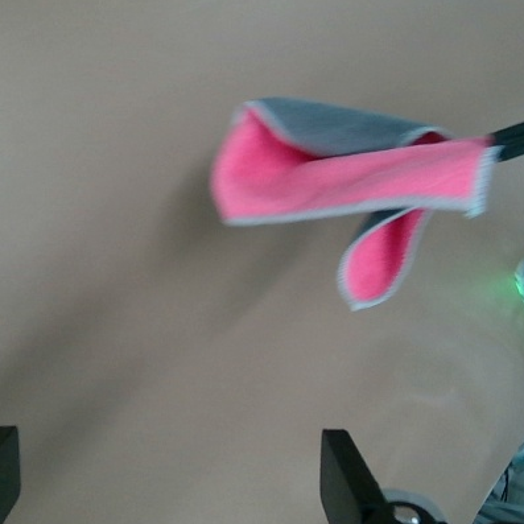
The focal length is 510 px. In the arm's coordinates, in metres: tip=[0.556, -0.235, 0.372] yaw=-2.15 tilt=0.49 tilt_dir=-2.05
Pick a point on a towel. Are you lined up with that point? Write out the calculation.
Towel: pixel (327, 174)
Where the gripper would land: (12, 298)
Gap right in the image ≈ 0.186 m
Gap up in the image ≈ 0.103 m
Image right, in the arm's axes = (cos(yaw), sin(yaw)) = (cos(-2.15), sin(-2.15)) = (-0.547, -0.837)
Image up, in the arm's axes = (-sin(yaw), cos(yaw)) = (0.837, -0.547)
Move = gap right × image right + gap up × image up = 0.186 × (-0.547, -0.837) + 0.103 × (0.837, -0.547) = (-0.016, -0.212) m
Goal = tip + move = (0.556, -0.235) + (-0.016, -0.212) = (0.540, -0.447) m
Distance to move = √((-0.016)² + (-0.212)²) = 0.213 m
Lined up (within 0.02 m)? 0.213 ≥ 0.02, so no
